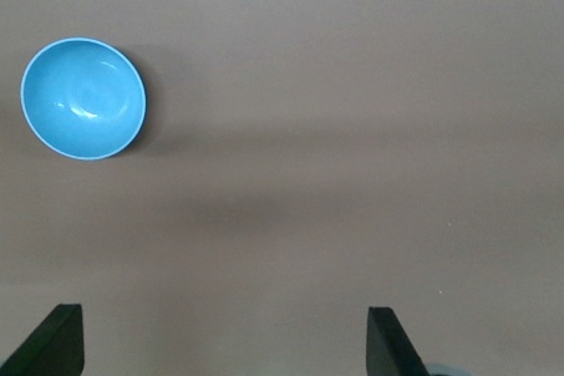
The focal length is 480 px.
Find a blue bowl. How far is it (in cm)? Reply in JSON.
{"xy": [84, 95], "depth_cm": 56.0}
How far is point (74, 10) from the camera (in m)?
0.555
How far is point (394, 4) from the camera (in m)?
0.563
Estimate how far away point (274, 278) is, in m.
0.642
